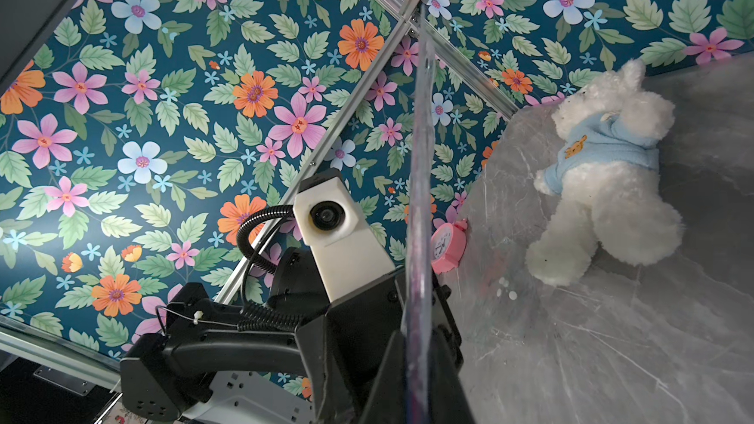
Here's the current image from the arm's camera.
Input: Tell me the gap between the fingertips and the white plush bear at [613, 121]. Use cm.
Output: ~39.7 cm
